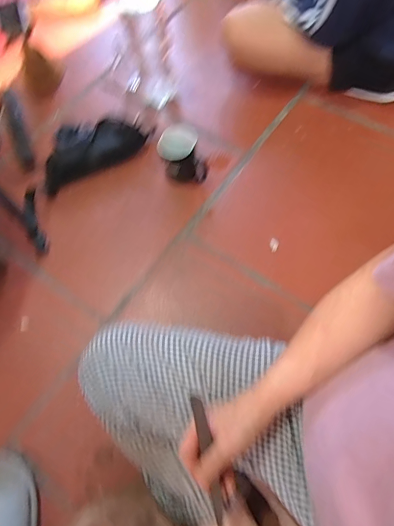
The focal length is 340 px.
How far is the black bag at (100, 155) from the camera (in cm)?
83.8
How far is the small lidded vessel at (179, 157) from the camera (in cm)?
78.3
